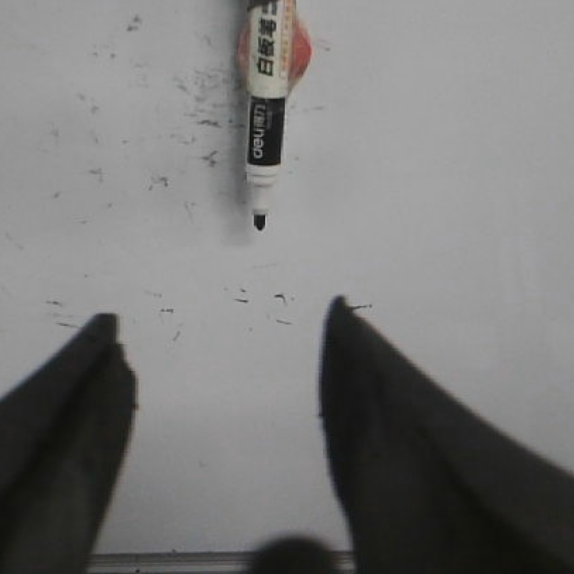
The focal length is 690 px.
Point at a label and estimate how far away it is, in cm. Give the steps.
Pixel: (267, 112)
Edge pixels: (263, 165), (268, 99)
Apparent size = √((268 - 263)² + (165 - 99)²) = 66 px
True size ≈ 2.6 cm
Depth = focal length × true size / apparent size = 690 × 2.6 / 66 = 27.2 cm
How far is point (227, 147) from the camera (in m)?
0.299
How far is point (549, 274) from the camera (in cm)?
32.1
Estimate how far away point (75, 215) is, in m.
0.311
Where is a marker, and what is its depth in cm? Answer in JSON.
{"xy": [267, 66], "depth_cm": 24.9}
